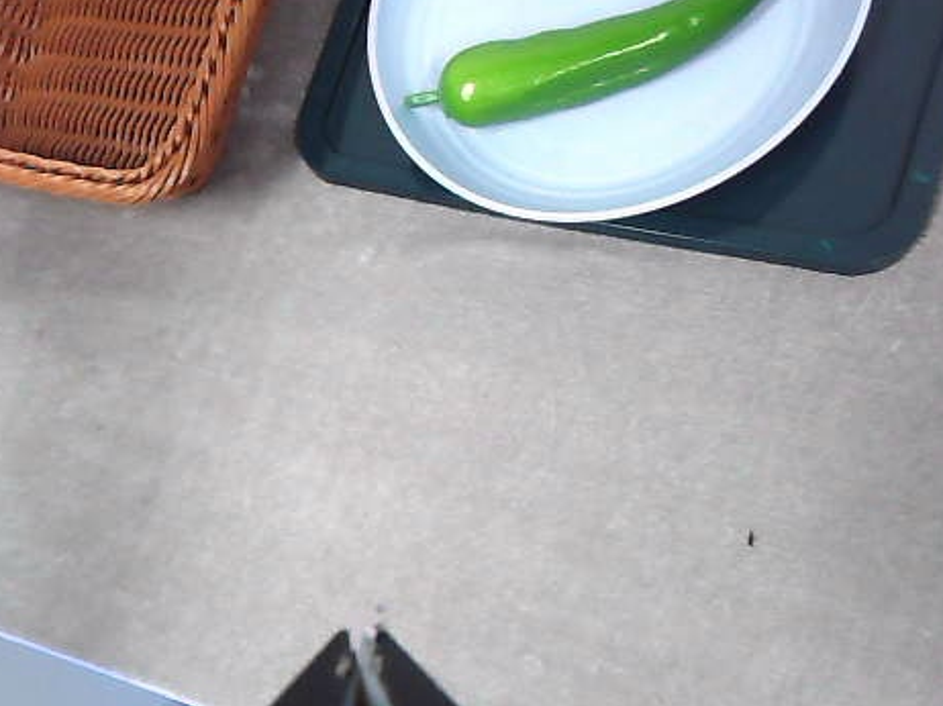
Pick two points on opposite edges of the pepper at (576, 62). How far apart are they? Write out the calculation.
True size ≈ 13.7 cm
Opposite edges: (406, 105), (738, 22)
Size in the image = √((738 − 406)² + (105 − 22)²) = 342 px
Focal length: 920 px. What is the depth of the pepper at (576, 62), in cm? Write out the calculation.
Distance = focal length × true size / size in the image = 920 × 13.7 / 342 = 36.9 cm
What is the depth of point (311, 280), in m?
0.43
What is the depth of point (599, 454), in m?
0.37
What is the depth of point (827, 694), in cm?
32.6
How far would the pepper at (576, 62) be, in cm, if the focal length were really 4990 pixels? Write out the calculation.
Distance = focal length × true size / size in the image = 4990 × 13.7 / 342 = 199.9 cm
